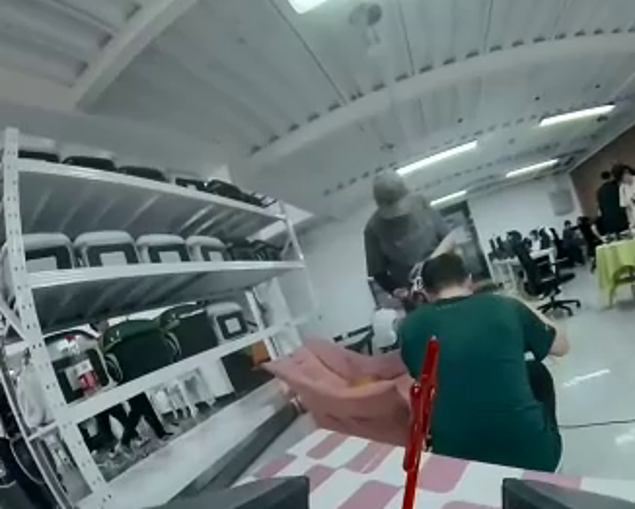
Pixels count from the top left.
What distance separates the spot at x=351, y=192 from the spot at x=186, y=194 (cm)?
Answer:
399.1 centimetres
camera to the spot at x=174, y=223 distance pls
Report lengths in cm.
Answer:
195.1 centimetres
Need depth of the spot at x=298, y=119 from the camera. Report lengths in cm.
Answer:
317.1 centimetres
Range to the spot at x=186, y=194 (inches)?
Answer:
65.9 inches
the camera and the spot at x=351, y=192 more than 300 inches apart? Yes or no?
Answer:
no
